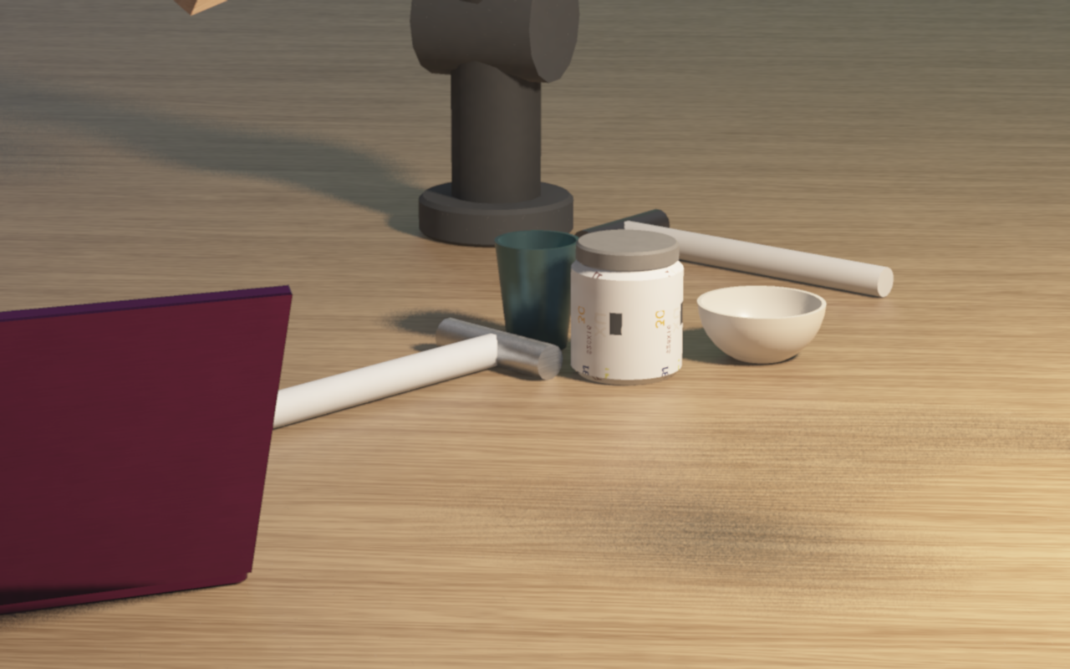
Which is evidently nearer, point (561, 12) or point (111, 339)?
point (111, 339)

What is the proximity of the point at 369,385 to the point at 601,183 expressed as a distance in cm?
78.4

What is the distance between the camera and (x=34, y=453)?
1.432m

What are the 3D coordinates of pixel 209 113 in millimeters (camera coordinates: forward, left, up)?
(2998, 370, 251)

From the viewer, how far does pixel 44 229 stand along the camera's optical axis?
2442 mm

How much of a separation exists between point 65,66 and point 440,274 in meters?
1.174

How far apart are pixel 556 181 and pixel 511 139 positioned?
0.277m

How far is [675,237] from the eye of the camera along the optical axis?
2.320m

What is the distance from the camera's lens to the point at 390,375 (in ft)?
6.277

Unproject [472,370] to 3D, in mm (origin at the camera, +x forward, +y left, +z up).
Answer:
(1975, 47, -27)

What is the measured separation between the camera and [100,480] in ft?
4.801

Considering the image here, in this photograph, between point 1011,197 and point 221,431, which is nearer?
point 221,431

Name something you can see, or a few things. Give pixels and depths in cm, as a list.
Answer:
- hammer (421,370): 193.3 cm
- cup (537,283): 201.7 cm

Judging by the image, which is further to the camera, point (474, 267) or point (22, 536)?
point (474, 267)

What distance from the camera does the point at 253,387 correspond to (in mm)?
1452

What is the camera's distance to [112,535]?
1.497 m

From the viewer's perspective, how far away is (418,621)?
1.503 meters

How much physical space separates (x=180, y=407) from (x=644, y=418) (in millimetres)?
512
